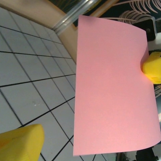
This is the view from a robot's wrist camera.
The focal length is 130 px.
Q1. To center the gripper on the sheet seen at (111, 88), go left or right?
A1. Right

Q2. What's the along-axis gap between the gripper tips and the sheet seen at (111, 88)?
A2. 7.8 centimetres

